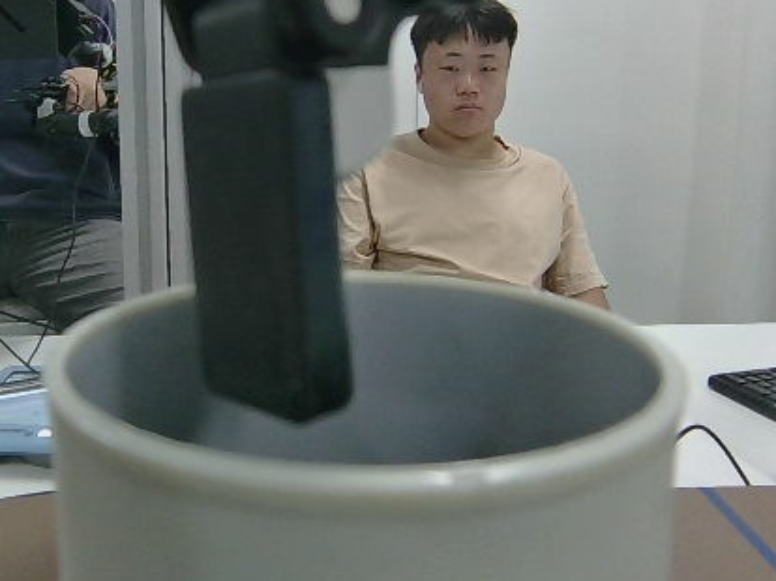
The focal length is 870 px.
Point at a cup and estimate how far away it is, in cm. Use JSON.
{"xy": [480, 510], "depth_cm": 8.5}
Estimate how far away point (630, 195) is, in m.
2.624
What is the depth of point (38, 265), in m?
1.546
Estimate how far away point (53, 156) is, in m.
1.596
